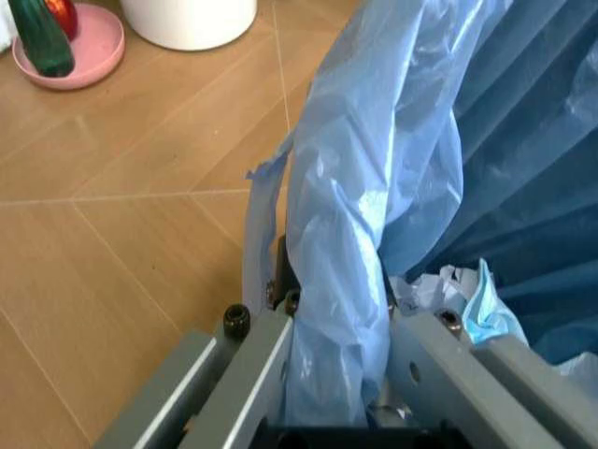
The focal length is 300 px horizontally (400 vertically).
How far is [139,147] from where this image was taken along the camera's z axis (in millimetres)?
560

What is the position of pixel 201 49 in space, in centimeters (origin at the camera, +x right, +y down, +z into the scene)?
(-21.9, -30.8, 69.3)

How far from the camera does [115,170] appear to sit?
20.94 inches

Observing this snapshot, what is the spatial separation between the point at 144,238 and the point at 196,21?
1.281 ft

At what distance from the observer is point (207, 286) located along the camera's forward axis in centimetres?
46.3

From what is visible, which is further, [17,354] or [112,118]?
[112,118]

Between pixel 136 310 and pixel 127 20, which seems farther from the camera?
pixel 127 20

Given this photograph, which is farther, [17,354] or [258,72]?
[258,72]

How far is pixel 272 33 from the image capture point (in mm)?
769

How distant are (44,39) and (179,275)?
0.451 metres

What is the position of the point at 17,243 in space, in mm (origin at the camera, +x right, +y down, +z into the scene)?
(-423, 19, 452)

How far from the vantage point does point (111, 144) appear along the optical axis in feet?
1.821

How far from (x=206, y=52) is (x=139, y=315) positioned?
0.484m

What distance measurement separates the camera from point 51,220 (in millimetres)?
475

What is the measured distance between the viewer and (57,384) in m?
0.380

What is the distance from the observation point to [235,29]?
2.348 feet

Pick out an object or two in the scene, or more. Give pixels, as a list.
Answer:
- light blue plastic bag (374, 215)

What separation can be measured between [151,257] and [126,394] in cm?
15.1
